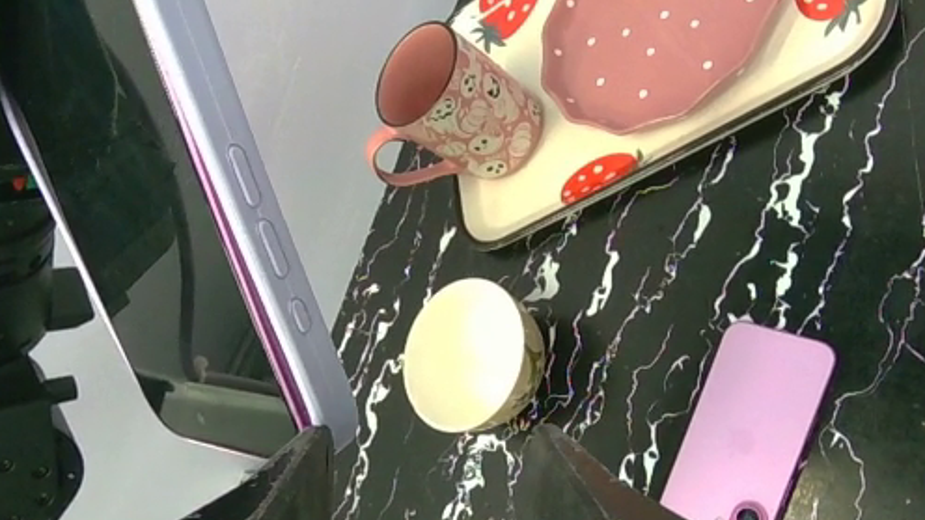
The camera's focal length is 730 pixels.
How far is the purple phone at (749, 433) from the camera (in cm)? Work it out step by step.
Real span ~ 6.8 cm
Opposite edges: (694, 413), (801, 453)
Span in the image = sqrt((801 - 694)**2 + (453 - 413)**2) = 114 px
Depth = focal length * real span / span in the image = 730 * 6.8 / 114 = 43.5 cm
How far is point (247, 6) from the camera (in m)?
0.644
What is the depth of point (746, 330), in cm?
46.6
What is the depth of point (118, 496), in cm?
72.0
